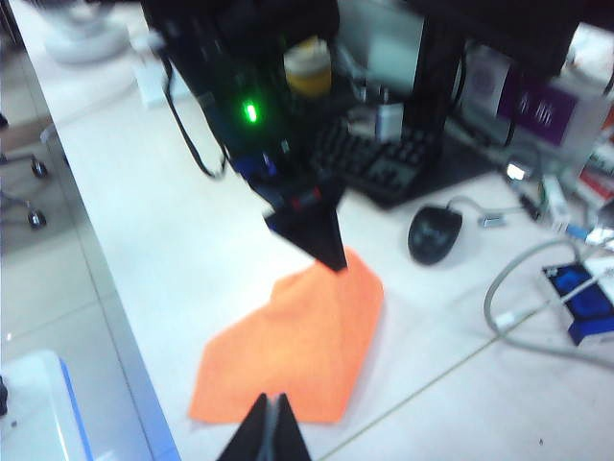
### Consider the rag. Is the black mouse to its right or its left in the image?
Right.

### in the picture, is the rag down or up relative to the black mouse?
Down.

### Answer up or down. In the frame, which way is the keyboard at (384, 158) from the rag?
Up.

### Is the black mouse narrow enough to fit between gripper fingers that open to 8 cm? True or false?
True.

